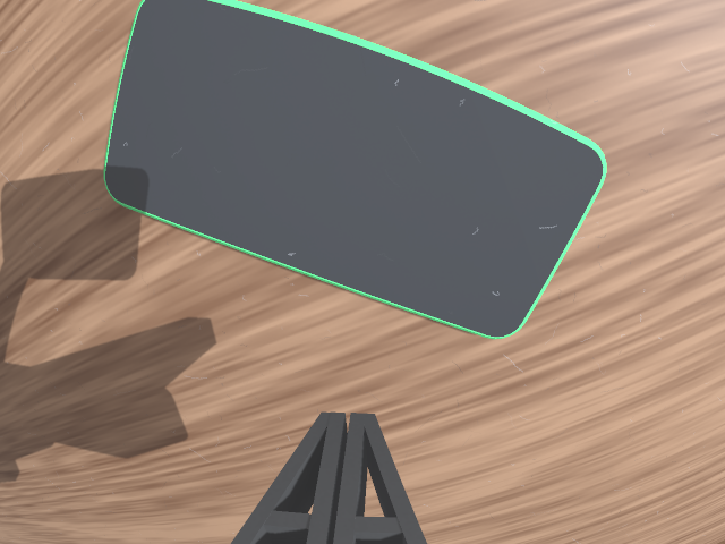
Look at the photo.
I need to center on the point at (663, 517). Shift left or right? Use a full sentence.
Relative to my fingers, the point at (663, 517) is on my right.
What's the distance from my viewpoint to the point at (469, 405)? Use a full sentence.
The z-distance from the camera to the point at (469, 405) is 7.0 inches.
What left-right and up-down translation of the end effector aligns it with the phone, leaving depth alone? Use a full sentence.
To aim the arm at the phone, jog it 0.3 inches left and 1.3 inches up.
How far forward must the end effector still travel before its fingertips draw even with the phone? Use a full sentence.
Looking down the gripper's axis, the fingertips are behind the phone by 2.8 inches.
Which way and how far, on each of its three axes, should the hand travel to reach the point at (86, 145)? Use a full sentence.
I can touch the point at (86, 145) with my fingertips by moving 4.1 inches left, 1.7 inches up and 3.1 inches forward.
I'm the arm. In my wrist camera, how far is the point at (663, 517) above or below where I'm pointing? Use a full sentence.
In the eye-in-hand camera, the up/down gap between the gripper's aim and the point at (663, 517) is 6.9 inches down.
